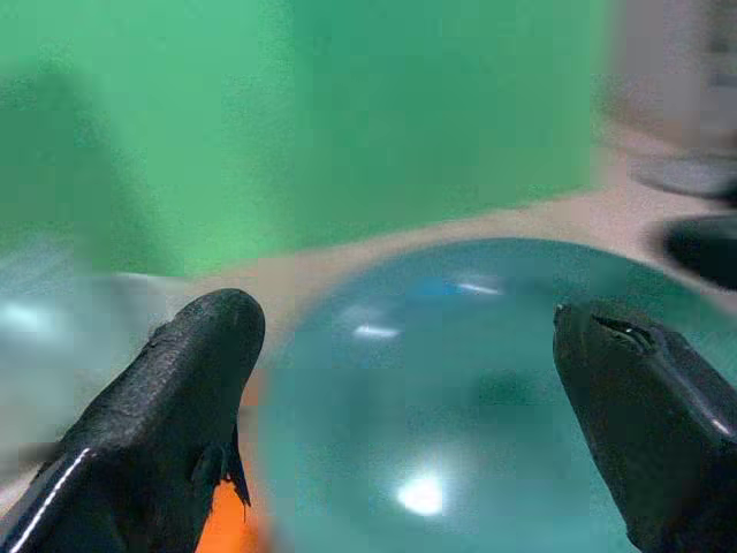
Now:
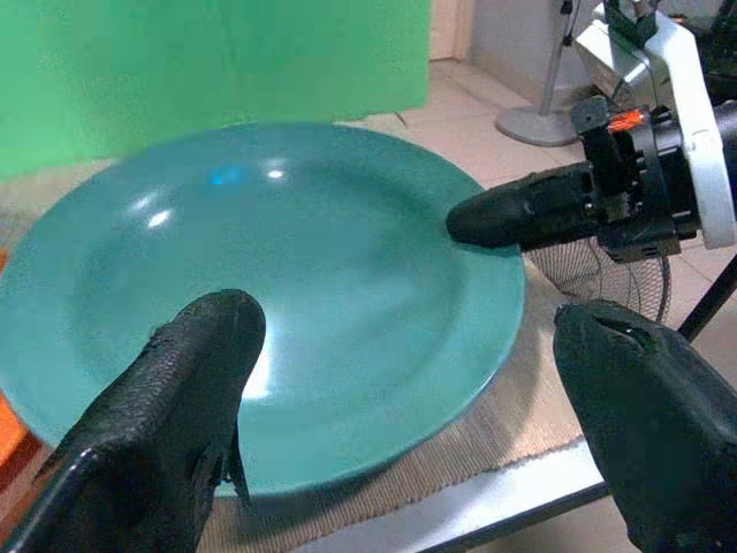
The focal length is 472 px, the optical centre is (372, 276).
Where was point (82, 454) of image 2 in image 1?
on the gripper
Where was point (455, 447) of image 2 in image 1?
out of view
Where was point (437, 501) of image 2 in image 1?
out of view
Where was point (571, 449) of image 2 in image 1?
out of view
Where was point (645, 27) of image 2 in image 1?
out of view
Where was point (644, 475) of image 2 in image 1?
on the gripper
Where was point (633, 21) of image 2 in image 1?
out of view
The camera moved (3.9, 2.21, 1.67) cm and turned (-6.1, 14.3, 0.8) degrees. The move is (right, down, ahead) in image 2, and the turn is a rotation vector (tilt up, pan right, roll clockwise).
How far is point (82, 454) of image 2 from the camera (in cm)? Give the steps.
Match in image 1: it moves with the camera, so can't triangulate
Depth by eye ≈ 5.5 cm
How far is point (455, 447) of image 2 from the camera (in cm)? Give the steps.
Match in image 1: out of view, so can't triangulate
Depth by eye ≈ 18.7 cm
